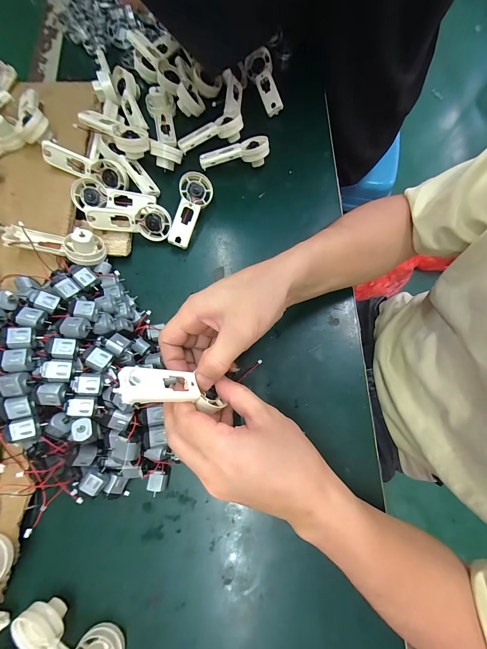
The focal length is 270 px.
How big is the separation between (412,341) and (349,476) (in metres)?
0.206

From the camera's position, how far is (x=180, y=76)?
418 millimetres

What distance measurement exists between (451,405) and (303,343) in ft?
0.578

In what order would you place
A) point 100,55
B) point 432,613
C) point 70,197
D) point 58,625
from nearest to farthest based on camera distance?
point 432,613 → point 58,625 → point 70,197 → point 100,55

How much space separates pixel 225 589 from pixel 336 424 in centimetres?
19.5

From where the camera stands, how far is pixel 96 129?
0.370 metres

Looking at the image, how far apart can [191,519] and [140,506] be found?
5.4 cm

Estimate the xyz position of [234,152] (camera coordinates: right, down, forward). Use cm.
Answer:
(-0.9, -22.1, 37.6)

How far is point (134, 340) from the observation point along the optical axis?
30.3 centimetres

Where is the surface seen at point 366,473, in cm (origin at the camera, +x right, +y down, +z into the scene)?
(13.5, 16.5, 26.9)

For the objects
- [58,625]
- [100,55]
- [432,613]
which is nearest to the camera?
[432,613]

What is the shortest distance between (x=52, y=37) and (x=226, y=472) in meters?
0.665

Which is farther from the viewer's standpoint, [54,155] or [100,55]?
[100,55]

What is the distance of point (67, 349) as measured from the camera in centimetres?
25.0

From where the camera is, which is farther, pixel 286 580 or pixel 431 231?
pixel 431 231

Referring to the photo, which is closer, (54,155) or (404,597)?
(404,597)

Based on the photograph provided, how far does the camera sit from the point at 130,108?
403 millimetres

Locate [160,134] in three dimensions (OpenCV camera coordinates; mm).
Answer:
(-114, -264, 416)

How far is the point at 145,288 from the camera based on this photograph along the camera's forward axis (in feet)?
1.128

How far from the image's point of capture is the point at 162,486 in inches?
10.31

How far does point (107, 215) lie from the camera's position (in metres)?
0.339

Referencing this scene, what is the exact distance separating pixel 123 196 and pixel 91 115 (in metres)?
0.107

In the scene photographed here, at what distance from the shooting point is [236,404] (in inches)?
8.34
